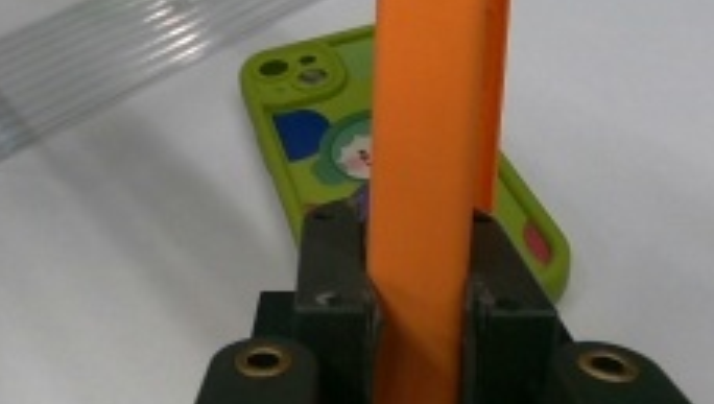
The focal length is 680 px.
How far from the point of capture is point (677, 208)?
223 millimetres

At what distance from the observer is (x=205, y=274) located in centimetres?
21.8

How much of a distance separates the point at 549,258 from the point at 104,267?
0.141 metres

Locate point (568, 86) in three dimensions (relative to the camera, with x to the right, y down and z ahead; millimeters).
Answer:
(83, -46, 273)

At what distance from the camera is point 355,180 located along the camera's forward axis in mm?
228

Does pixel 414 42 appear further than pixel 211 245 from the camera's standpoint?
No

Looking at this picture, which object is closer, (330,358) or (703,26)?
(330,358)

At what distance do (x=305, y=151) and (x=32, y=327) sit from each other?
10.6 cm

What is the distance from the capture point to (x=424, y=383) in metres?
0.080

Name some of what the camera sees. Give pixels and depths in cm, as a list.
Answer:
- orange silicone phone case (433, 111): 7.3 cm

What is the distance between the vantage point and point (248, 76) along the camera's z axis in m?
0.274

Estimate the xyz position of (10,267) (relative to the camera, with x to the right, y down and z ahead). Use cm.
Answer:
(-11.8, 2.2, 22.6)

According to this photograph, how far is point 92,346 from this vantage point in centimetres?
20.2

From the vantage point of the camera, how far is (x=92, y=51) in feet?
1.040

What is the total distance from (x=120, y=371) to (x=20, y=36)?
213 millimetres

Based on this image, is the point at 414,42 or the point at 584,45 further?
the point at 584,45

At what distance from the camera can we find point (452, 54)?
71 mm

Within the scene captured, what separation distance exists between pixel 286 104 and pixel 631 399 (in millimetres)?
210
